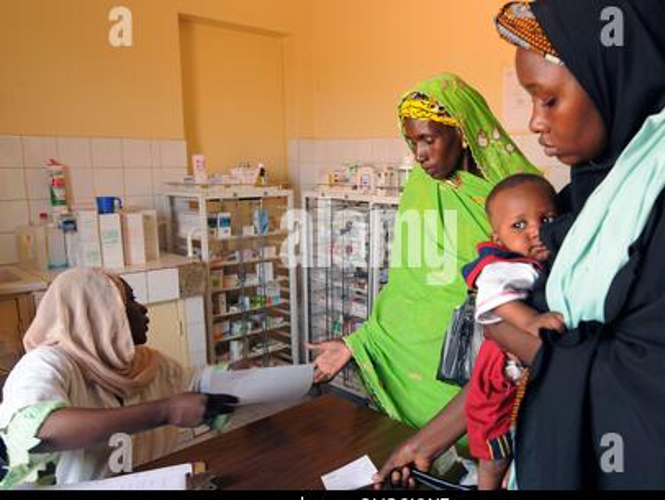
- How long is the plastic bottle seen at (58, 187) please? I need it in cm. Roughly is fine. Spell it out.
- Nineteen centimetres.
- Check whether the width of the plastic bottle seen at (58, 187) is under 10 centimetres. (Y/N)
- Y.
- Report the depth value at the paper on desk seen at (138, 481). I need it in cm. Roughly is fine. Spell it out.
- One hundred eighteen centimetres.
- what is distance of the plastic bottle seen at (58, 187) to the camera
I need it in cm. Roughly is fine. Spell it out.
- Two hundred sixty-two centimetres.
